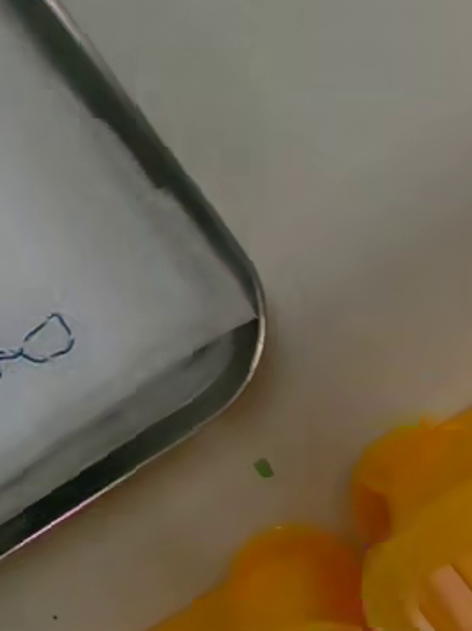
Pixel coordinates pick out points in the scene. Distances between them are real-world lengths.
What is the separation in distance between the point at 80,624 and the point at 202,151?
0.641 feet

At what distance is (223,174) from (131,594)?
0.555 feet

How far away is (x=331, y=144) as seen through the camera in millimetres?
230

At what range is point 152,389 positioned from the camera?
23.8 centimetres

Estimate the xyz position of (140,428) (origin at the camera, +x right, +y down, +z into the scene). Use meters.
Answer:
(-0.031, 0.036, 0.223)

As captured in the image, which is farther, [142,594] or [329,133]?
[142,594]

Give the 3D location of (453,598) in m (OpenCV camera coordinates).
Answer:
(0.077, 0.101, 0.259)

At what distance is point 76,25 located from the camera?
0.22m

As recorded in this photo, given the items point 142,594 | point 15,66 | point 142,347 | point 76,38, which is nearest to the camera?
point 76,38

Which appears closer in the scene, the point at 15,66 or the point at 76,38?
the point at 76,38

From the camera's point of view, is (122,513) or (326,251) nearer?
(326,251)

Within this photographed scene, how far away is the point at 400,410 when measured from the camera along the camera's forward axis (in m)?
0.26

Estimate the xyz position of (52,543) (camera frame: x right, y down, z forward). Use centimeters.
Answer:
(-7.3, 9.1, 27.0)

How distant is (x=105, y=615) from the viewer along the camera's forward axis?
0.28 meters

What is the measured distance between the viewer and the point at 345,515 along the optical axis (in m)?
0.27

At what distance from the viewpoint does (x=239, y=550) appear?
27.1cm

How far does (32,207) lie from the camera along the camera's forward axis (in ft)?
0.76

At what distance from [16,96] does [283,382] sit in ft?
0.44

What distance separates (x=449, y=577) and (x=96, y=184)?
189mm

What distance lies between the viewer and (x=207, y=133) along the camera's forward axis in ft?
0.75

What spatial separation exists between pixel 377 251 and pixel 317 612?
11.5cm

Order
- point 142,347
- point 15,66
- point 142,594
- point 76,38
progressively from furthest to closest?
point 142,594 → point 142,347 → point 15,66 → point 76,38

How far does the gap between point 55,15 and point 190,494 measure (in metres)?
0.17
